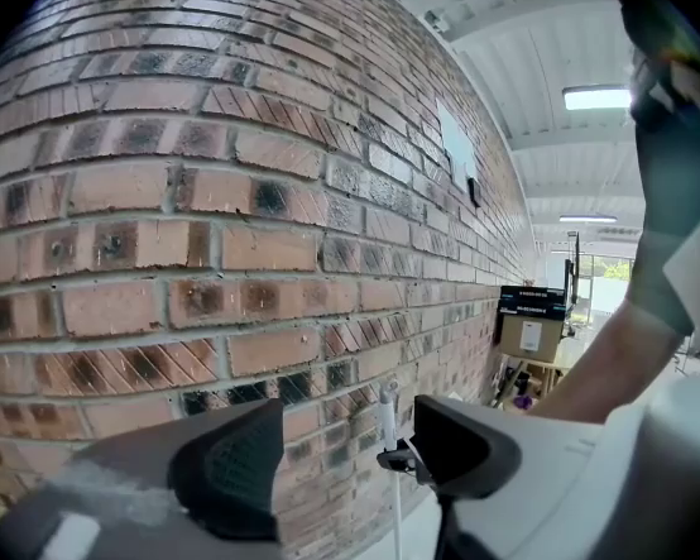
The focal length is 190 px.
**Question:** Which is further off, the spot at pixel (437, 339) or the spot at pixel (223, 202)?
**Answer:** the spot at pixel (437, 339)

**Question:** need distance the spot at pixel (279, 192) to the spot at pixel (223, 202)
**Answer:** 66 mm

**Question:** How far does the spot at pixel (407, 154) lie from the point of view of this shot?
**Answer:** 362 mm

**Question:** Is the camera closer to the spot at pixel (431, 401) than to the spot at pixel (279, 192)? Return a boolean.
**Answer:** true

